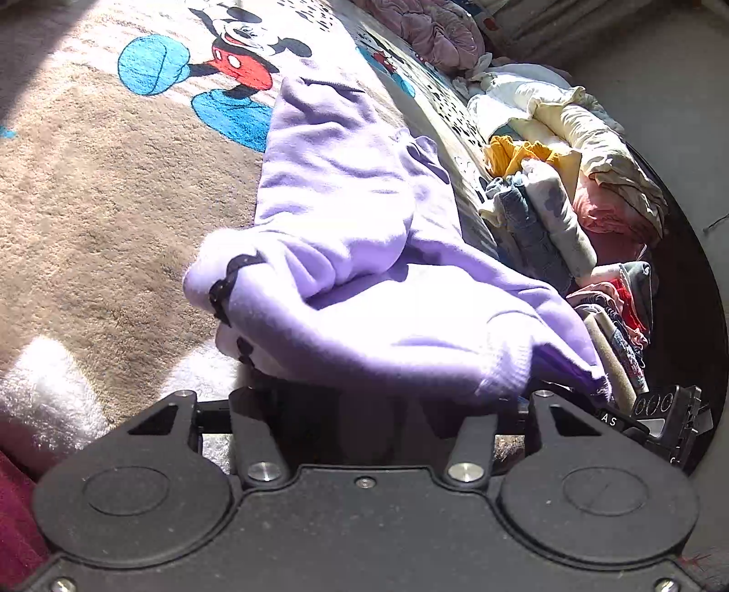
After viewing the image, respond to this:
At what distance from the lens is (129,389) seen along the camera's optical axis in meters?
0.132

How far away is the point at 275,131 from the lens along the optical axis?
26.4 cm

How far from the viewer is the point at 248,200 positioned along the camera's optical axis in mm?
231

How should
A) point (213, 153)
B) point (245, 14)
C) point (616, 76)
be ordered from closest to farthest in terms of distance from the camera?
point (213, 153) < point (245, 14) < point (616, 76)

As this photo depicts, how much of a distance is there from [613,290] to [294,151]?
696 mm

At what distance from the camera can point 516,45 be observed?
52.92 inches

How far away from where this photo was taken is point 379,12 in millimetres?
1002

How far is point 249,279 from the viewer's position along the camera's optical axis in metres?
0.089

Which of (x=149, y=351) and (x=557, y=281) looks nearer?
(x=149, y=351)

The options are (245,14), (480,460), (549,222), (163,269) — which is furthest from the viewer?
(549,222)

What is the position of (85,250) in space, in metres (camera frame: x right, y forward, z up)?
(-0.151, 0.135, 0.023)

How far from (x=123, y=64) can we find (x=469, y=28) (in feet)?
5.067

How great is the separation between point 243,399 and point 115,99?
0.818 ft

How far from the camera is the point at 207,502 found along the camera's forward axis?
0.156 feet

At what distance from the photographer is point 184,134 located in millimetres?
210

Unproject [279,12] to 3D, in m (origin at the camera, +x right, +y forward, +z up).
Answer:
(-0.162, 0.452, 0.516)

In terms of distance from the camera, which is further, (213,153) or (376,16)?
(376,16)

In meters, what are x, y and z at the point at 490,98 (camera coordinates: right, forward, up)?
(0.445, 1.030, 0.705)

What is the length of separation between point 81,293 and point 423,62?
4.422ft

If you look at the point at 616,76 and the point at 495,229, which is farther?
the point at 616,76

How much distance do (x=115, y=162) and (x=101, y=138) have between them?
2.6cm

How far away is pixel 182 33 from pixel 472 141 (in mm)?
774

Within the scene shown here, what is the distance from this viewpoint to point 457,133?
0.764 m
